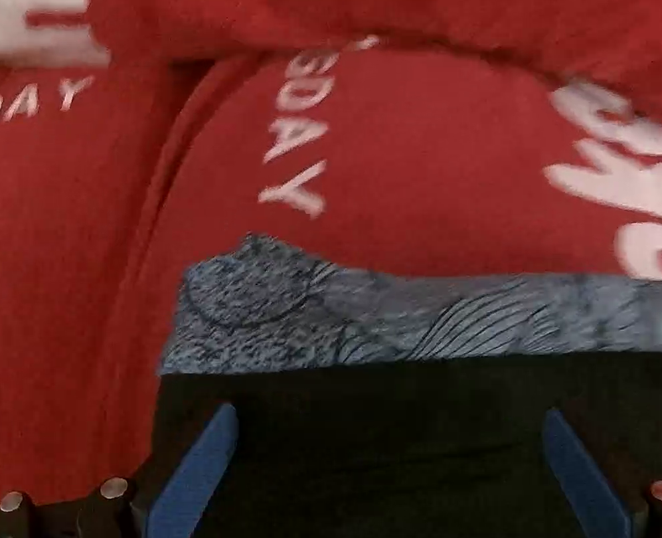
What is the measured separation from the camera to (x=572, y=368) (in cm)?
11.8

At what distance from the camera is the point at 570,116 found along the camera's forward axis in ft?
0.869

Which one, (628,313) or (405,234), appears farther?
(405,234)

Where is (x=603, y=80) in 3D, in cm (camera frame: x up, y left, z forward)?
(16.5, -22.2, 26.1)

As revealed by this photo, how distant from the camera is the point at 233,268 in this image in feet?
0.429

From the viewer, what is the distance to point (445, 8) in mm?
227

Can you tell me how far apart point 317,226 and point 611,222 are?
0.193 m

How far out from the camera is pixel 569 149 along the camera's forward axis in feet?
0.814

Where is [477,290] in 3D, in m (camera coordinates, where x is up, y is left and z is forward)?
(-0.007, -0.046, 0.123)

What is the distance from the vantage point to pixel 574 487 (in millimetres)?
76

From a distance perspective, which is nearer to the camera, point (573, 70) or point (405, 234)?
point (405, 234)

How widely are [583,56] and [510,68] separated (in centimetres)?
6.1

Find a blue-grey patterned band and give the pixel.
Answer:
(438,315)

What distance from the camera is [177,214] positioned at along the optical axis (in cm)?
22.1

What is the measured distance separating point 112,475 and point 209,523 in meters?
0.107

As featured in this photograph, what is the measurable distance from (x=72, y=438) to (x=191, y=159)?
0.173m

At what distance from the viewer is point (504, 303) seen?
12.1cm

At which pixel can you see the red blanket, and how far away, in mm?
[418,156], 231 mm

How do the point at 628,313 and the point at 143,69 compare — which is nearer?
the point at 628,313

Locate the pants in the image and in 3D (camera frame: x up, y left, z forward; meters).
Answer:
[438,468], at (-0.057, -0.030, 0.104)
